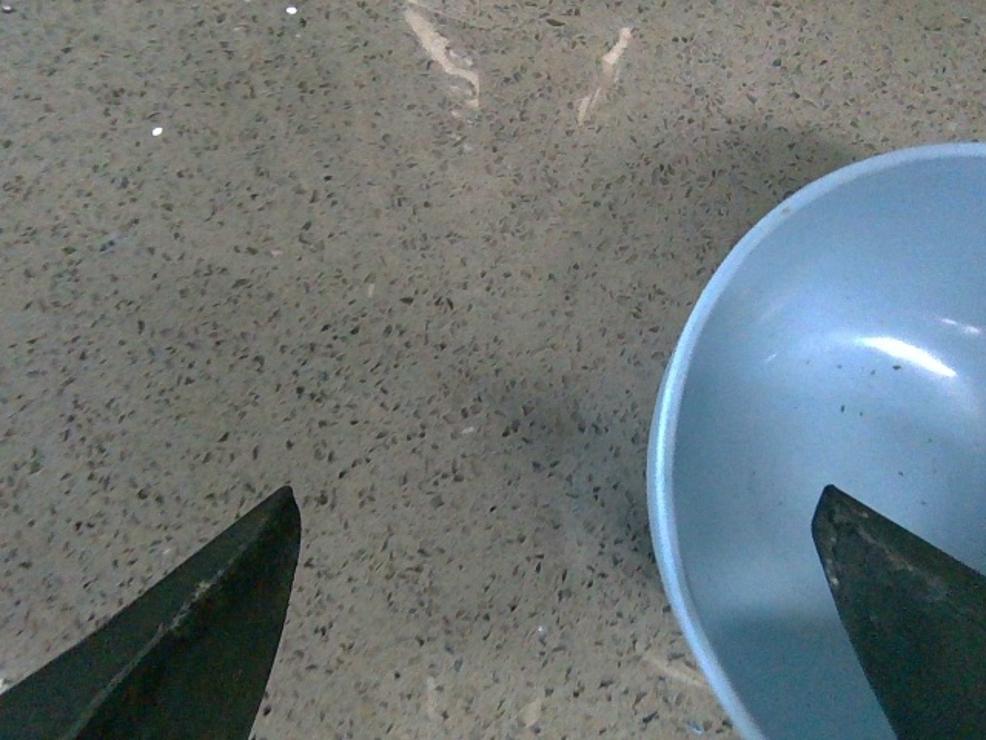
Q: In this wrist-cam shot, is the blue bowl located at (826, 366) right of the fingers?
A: yes
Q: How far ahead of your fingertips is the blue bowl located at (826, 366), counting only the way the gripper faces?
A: around 2.7 inches
